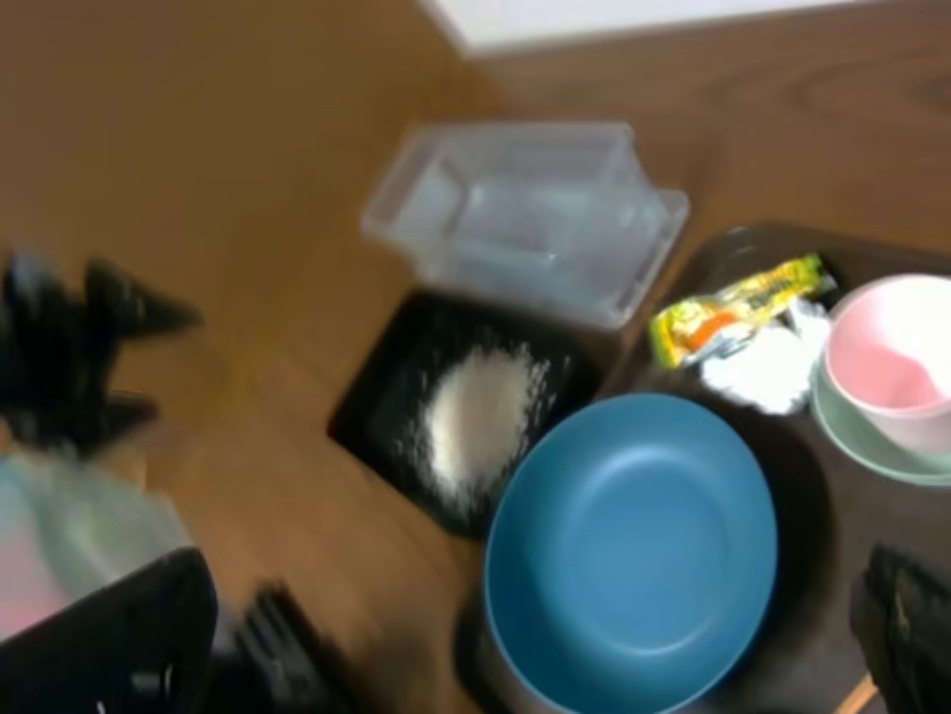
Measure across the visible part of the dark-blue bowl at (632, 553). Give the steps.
Real size ≈ 19.5 cm
Edge pixels: (486, 558), (775, 558)
Apparent size = 775 − 486 = 289 px
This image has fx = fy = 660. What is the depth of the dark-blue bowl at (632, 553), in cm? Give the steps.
Distance = focal length × real size / apparent size = 660 × 19.5 / 289 = 44.5 cm
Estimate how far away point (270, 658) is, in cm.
59.2
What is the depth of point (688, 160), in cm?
60.5
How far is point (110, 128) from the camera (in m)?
0.79
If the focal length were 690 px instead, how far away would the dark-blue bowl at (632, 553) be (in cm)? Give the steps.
Distance = focal length × real size / apparent size = 690 × 19.5 / 289 = 46.6 cm
